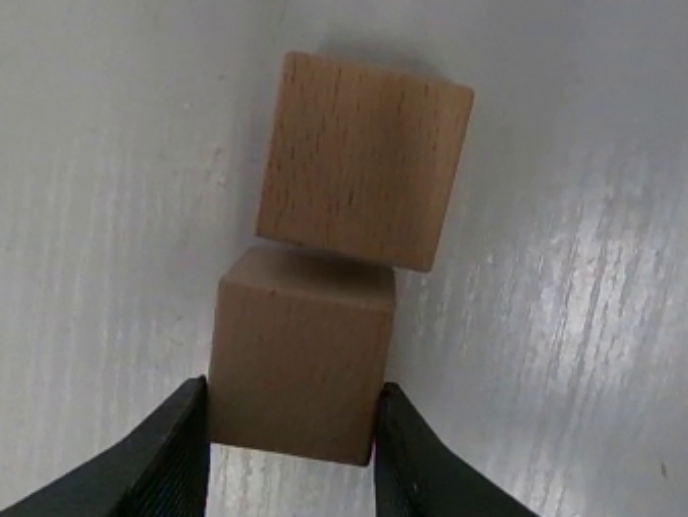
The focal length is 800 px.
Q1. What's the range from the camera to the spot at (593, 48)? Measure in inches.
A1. Estimated at 5.9in.

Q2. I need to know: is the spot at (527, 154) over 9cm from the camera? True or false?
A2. true

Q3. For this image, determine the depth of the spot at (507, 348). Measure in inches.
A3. It's 6.4in away.

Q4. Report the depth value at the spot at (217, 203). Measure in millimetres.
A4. I'd say 159mm.

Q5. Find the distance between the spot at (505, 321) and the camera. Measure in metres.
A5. Roughly 0.161m.

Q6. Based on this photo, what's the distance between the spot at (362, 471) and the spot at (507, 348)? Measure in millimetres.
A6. I'd say 41mm.

